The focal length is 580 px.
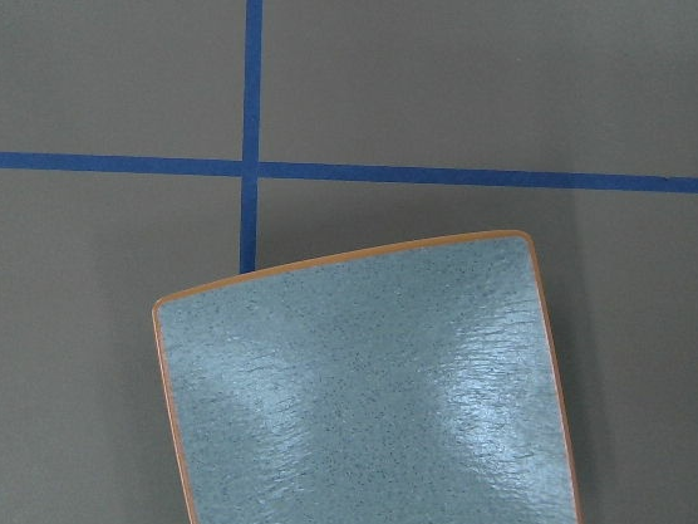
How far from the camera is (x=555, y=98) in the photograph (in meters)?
0.38

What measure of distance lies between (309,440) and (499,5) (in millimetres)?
292

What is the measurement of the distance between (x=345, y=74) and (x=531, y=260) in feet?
0.54

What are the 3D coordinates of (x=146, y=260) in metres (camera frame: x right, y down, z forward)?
(-0.128, -0.001, 0.366)

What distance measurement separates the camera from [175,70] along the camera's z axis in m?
0.36

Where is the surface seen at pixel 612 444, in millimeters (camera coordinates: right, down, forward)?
(175, 122, 395)

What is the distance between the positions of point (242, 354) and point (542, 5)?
0.947 feet

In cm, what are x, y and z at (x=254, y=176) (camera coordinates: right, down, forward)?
(-6.0, -5.4, 36.8)

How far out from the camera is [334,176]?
0.37 meters

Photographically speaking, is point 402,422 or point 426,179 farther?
point 426,179

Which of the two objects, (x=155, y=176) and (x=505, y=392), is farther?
(x=155, y=176)

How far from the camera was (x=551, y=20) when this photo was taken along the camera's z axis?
37.7cm

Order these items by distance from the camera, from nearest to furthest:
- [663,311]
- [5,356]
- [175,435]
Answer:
[175,435] → [5,356] → [663,311]

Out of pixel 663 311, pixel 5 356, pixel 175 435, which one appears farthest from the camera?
pixel 663 311

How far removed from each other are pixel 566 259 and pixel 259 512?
0.25 metres

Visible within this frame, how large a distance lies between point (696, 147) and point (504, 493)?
25.7 centimetres

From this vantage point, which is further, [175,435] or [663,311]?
[663,311]

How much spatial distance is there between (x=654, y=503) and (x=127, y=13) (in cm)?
47.1

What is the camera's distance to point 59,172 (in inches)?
14.15

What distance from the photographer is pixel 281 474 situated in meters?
0.32

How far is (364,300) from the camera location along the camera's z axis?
315 millimetres

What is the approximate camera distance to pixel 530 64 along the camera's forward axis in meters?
0.38

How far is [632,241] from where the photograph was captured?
15.30 inches
